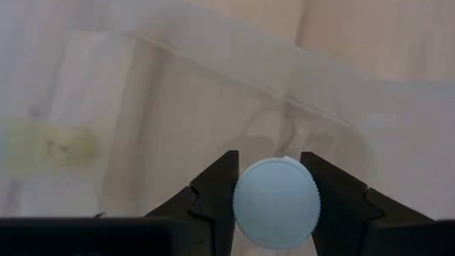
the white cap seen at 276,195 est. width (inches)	1
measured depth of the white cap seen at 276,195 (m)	0.08
